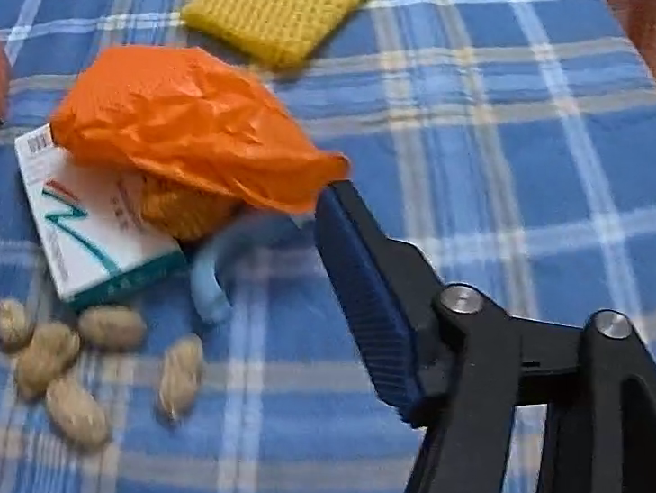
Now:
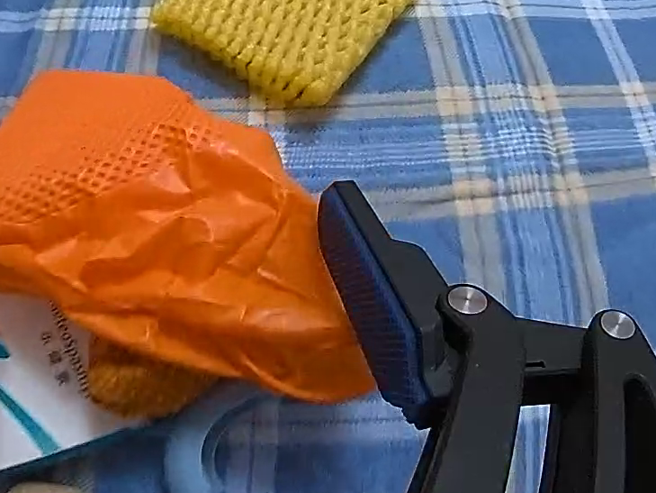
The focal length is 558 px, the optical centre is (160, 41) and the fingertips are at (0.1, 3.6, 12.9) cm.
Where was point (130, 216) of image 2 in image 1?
[167, 107]
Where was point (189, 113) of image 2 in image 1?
[203, 56]
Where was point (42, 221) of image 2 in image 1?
[115, 113]
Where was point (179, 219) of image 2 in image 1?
[195, 104]
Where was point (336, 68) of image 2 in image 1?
[305, 39]
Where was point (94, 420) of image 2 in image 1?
[144, 246]
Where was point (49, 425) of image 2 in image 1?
[113, 254]
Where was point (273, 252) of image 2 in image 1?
[252, 123]
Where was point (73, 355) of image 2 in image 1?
[129, 208]
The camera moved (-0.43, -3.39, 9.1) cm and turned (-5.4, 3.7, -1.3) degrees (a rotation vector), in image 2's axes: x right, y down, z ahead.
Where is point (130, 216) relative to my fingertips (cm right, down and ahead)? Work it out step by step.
In image 1: (167, 107)
Lens distortion: small
With the camera's turn undone = (167, 107) rotated by (5.4, -3.7, 1.3) degrees = (130, 54)
Shift in y = 54 − 216 = -162 px
Pixels from centre = 54 − 41 = 13 px
Depth = (focal length × move down − pixels from centre × move ahead) ÷ shift = (558 × (-3.39) − 13 × 9.1) ÷ (-162) = (-1891.62 − 118.3) ÷ (-162) = -2009.92 ÷ (-162) = 12.4 cm
Right of the camera = (x − centre x) × depth ÷ focal length = (130 − 160) × 12.4 ÷ 558 = -0.7 cm
Down from the camera = (y − centre y) × depth ÷ focal length = (216 − 41) × 12.4 ÷ 558 = 3.9 cm
Offset = (right, down, depth) − fingertips = (-0.7, 3.9, 12.4) − (0.1, 3.6, 12.9) = (-0.8, 0.3, -0.5) cm
Would the fingertips close on that exact spot? yes
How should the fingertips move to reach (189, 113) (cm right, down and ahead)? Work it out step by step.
In image 1: (203, 56)
Lens distortion: small
With the camera's turn undone = (203, 56) rotated by (5.4, -3.7, 1.3) degrees = (167, 4)
Shift in y = 4 − 113 = -109 px
Pixels from centre = 4 − 41 = -37 px
Depth = (focal length × move down − pixels from centre × move ahead) ÷ shift = (558 × (-3.39) − (-37) × 9.1) ÷ (-109) = (-1891.62 − (-336.7)) ÷ (-109) = -1554.92 ÷ (-109) = 14.3 cm
Right of the camera = (x − centre x) × depth ÷ focal length = (189 − 160) × 14.3 ÷ 558 = 0.7 cm
Down from the camera = (y − centre y) × depth ÷ focal length = (113 − 41) × 14.3 ÷ 558 = 1.8 cm
Offset = (right, down, depth) − fingertips = (0.7, 1.8, 14.3) − (0.1, 3.6, 12.9) = (0.6, -1.8, 1.4) cm
Would the fingertips close on that exact spot? no
